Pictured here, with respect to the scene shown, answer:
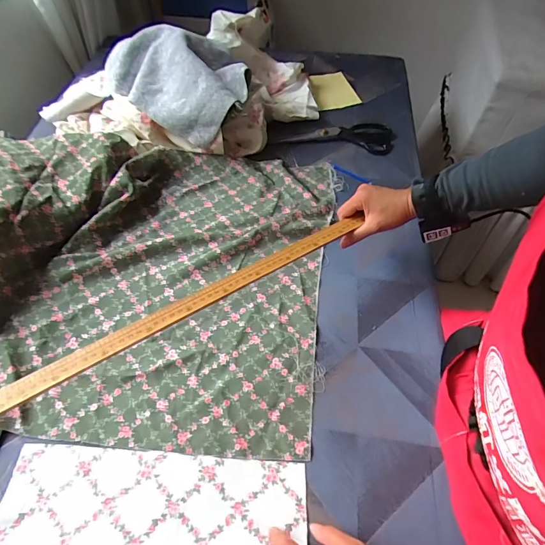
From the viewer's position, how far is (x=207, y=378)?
53.0cm

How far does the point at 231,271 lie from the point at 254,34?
2.083ft

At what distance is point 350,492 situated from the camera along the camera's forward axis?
45.4 cm

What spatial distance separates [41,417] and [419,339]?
0.547 metres

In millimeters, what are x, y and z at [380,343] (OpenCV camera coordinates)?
(163, 108, 566)

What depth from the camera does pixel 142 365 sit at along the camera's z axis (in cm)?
53.9

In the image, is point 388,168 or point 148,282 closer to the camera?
point 148,282

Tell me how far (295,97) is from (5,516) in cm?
91.0

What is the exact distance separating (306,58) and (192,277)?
2.489ft

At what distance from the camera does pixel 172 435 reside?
0.488 meters

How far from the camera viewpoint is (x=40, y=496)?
0.448 metres

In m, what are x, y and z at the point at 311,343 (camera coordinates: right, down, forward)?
(0.059, 0.106, 0.562)

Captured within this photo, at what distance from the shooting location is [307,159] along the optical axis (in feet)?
2.618

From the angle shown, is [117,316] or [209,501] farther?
[117,316]

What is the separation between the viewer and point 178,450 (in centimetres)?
47.9

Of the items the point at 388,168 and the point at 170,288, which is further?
the point at 388,168

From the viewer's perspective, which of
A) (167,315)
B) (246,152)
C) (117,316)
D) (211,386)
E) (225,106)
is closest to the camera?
(167,315)

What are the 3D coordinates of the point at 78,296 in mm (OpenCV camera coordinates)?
(-314, 39, 602)

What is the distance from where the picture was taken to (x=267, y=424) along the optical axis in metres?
0.497

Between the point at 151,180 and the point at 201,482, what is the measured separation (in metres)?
0.533

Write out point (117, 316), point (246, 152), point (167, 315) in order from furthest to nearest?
point (246, 152)
point (117, 316)
point (167, 315)

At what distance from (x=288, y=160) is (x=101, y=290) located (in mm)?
449

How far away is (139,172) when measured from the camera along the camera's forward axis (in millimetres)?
708
